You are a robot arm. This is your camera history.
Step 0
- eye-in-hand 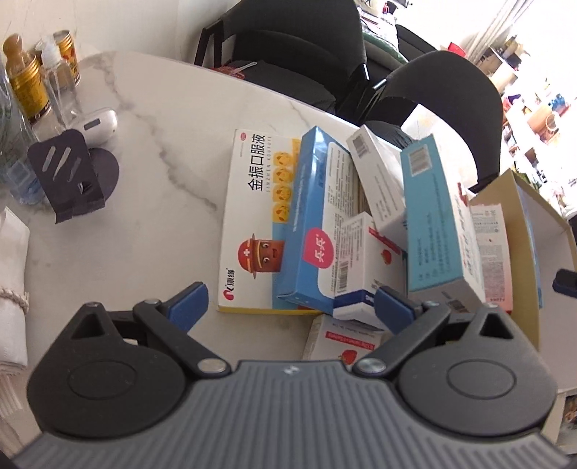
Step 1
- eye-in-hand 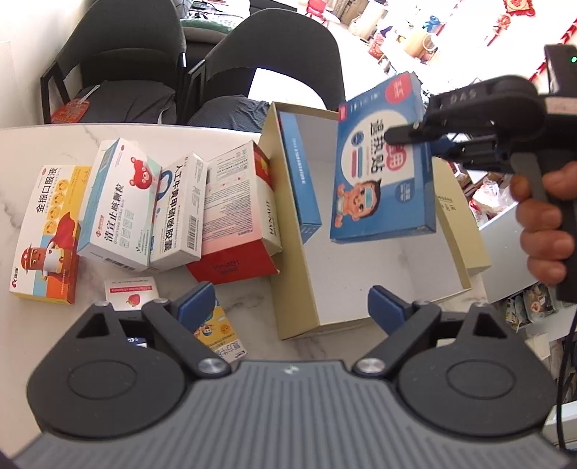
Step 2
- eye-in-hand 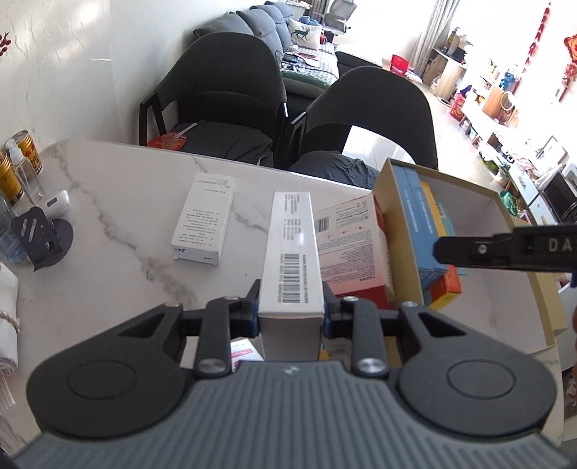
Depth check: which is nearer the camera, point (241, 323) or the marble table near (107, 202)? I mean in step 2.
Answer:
point (241, 323)
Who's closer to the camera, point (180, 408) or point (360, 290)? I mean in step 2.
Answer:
point (180, 408)
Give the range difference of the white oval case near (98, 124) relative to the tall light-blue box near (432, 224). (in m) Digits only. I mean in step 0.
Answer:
0.067
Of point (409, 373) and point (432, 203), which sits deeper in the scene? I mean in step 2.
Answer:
point (432, 203)
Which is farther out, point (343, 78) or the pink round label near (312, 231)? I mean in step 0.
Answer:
point (343, 78)
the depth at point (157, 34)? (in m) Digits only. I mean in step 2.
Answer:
0.683
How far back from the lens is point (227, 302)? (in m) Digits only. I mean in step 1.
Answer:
0.312
